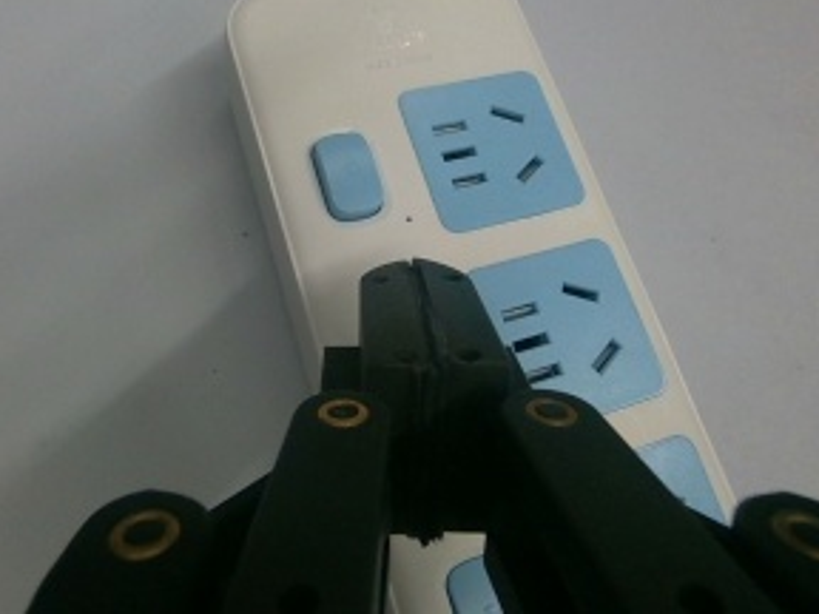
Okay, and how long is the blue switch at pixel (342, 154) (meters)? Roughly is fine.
0.02 m
